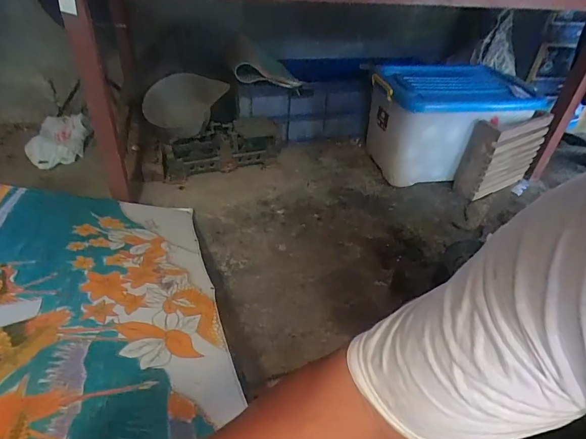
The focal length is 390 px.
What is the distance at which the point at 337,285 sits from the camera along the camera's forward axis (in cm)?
109.8

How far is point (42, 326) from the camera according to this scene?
26.25 inches

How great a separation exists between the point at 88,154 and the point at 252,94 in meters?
0.68

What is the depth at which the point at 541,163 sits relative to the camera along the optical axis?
1491 mm

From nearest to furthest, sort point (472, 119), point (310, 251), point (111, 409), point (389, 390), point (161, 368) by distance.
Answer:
point (389, 390), point (111, 409), point (161, 368), point (310, 251), point (472, 119)

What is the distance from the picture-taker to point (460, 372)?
248mm

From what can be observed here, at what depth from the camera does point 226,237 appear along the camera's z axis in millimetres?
1206

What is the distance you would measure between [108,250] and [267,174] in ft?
2.34

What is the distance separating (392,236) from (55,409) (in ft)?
3.30

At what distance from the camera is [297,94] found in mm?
1565

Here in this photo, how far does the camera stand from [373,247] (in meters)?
1.23

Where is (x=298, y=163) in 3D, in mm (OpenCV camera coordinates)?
(24, -231, 1595)

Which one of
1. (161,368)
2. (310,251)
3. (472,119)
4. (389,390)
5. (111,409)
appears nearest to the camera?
(389,390)

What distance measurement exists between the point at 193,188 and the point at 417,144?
2.701 ft

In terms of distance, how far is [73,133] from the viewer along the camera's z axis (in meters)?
1.60

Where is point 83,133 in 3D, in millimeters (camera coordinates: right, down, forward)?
(-882, -361, 1622)

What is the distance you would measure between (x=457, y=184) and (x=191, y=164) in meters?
0.99

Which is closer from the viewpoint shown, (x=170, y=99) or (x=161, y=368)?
(x=161, y=368)

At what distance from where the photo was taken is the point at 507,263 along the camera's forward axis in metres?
0.23

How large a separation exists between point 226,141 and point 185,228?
1.572 ft

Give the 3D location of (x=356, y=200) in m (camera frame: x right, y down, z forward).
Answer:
(0.239, -0.071, 1.440)

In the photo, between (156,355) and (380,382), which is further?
(156,355)
